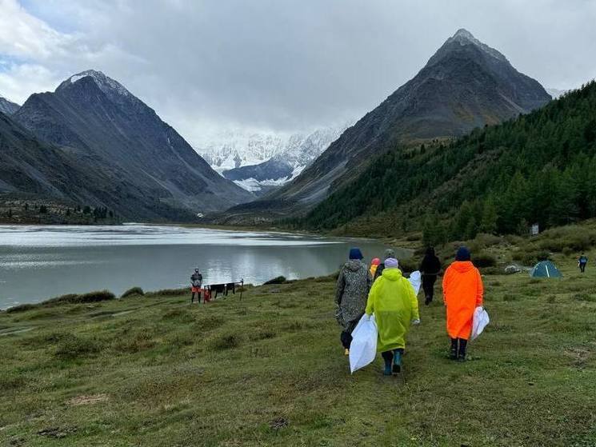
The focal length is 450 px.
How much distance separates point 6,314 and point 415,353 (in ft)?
113

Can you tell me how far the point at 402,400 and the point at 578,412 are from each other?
3.46 meters

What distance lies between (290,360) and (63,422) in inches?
271

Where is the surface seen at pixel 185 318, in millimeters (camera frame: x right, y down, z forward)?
(-6733, 5693, 27051)

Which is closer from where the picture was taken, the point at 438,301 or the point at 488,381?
the point at 488,381

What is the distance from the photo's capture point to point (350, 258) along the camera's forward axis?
14.1 m

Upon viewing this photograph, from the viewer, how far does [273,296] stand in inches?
1485

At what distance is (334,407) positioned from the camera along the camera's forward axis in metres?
10.0

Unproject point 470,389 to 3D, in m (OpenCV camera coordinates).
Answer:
(4.05, 3.92, 10.66)

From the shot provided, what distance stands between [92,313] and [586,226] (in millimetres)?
62270

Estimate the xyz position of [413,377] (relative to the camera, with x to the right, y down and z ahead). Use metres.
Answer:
(3.01, 4.03, 11.82)

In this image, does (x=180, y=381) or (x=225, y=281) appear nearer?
(x=180, y=381)

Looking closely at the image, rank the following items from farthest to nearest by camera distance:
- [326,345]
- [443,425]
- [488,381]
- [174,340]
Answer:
[174,340]
[326,345]
[488,381]
[443,425]

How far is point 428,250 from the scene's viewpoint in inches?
957

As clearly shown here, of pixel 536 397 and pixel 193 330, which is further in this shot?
pixel 193 330

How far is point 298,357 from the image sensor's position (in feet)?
50.9

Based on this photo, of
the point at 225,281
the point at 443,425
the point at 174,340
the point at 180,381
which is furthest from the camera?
the point at 225,281

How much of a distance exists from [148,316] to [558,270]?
98.1 ft

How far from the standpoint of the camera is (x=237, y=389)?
12266mm

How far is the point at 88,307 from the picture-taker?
126ft

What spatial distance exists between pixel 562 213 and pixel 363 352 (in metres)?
80.0

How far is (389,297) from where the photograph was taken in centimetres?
1200

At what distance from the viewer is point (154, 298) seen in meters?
42.7
